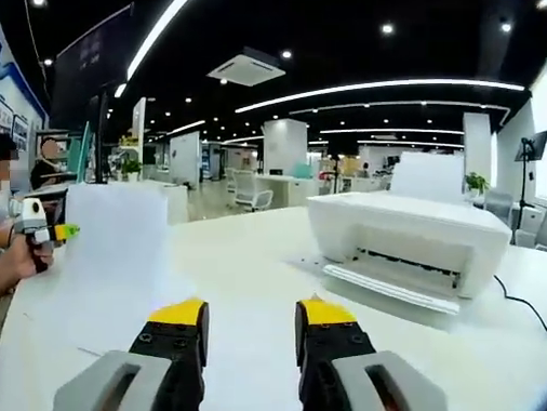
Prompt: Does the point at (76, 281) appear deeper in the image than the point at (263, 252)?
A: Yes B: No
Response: B

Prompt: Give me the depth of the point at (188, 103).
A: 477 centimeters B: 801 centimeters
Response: A

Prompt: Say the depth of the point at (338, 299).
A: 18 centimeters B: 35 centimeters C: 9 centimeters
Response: B

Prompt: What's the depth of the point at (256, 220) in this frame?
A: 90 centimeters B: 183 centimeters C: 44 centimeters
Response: A

